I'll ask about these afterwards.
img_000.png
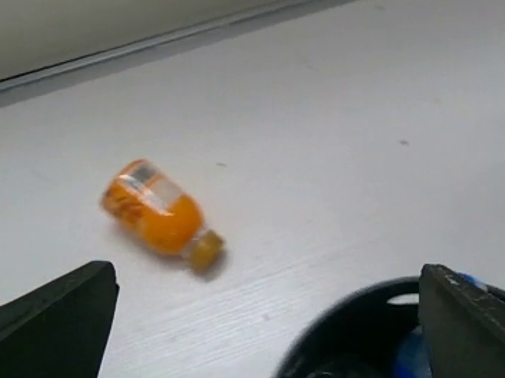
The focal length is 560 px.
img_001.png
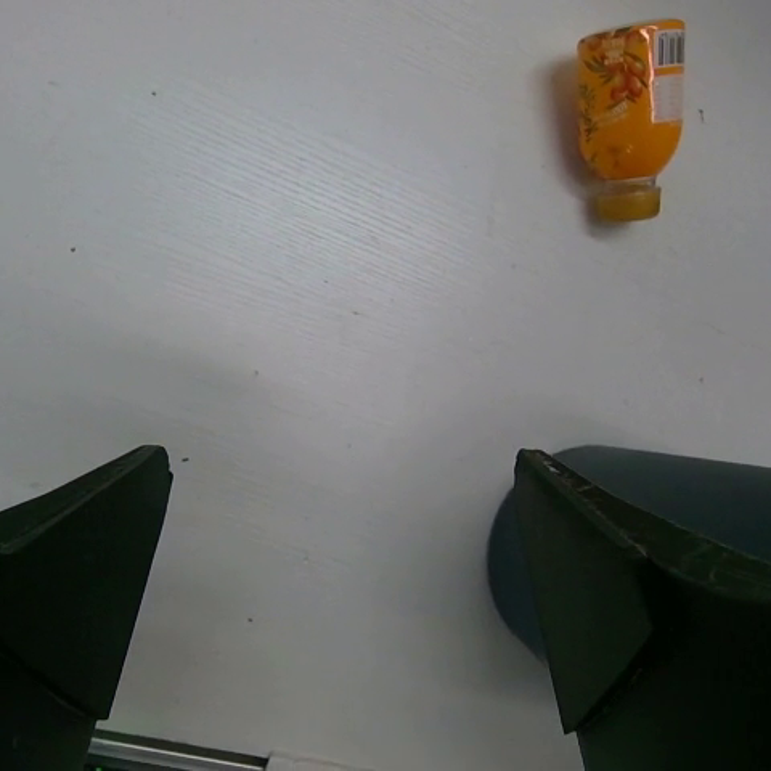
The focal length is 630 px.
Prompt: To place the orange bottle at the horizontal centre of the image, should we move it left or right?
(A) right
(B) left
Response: (B)

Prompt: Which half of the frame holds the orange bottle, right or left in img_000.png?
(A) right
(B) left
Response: (B)

